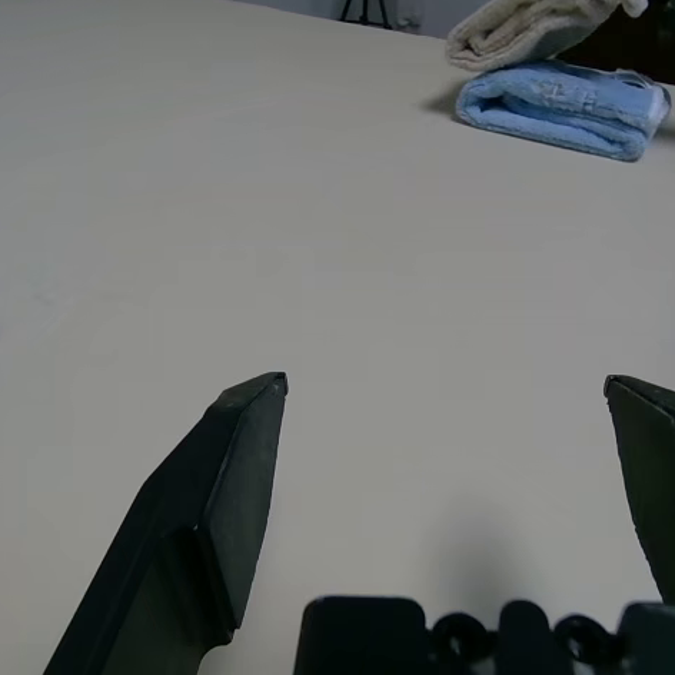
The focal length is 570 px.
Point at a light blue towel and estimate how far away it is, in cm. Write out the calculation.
Position in the image: (582, 109)
Edges: (470, 81), (660, 123)
Apparent size = sqrt((660 - 470)^2 + (123 - 81)^2) = 195 px
Actual size: about 17.5 cm
Distance = focal length * actual size / apparent size = 570 * 17.5 / 195 = 51.2 cm
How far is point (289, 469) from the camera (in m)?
0.218
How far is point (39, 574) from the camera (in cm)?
17.9
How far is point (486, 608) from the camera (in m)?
0.180
